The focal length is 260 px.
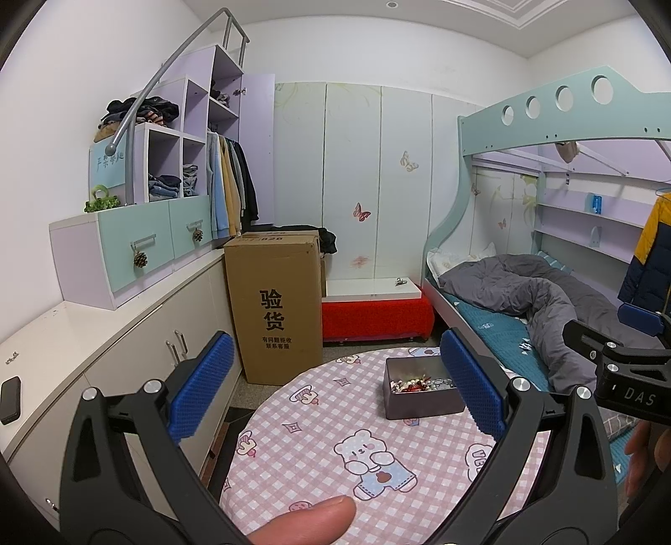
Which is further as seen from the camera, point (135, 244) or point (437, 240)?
point (437, 240)

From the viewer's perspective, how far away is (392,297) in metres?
1.647

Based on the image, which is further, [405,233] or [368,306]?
[405,233]

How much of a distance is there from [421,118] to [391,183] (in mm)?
553

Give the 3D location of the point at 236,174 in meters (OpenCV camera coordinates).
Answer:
(-0.588, -0.489, 1.360)

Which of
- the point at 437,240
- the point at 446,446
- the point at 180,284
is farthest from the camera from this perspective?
the point at 437,240

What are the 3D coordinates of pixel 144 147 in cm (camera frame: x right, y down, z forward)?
(-66.9, -38.5, 64.6)

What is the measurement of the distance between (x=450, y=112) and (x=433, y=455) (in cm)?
205.5

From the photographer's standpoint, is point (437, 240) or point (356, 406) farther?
point (437, 240)

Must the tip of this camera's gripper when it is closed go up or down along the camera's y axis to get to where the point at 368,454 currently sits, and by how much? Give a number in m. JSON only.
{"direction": "down", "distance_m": 0.248}

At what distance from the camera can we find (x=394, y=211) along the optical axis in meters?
1.807

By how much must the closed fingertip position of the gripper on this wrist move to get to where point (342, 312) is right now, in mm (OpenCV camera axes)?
(24, 300, 1466)

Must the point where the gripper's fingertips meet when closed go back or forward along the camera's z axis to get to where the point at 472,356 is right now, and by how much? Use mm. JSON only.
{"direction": "back", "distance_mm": 47}

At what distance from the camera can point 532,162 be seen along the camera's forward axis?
1652mm

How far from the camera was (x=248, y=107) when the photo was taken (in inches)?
58.20

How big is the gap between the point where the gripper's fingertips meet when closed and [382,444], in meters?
0.311

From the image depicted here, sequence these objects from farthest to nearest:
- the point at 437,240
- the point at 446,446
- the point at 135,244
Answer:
the point at 437,240 > the point at 135,244 > the point at 446,446

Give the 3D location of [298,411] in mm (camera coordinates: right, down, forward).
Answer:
(-68, 259, 383)

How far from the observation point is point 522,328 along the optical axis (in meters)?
1.040

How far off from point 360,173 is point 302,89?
756mm

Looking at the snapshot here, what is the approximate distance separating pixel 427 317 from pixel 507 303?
58.5cm

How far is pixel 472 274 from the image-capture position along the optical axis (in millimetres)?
1529

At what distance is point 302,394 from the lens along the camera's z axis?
0.424 metres

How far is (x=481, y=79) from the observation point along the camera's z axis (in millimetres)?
1525

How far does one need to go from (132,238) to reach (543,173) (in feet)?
9.124

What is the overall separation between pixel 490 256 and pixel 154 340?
7.004 feet

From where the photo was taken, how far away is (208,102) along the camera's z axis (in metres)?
1.041
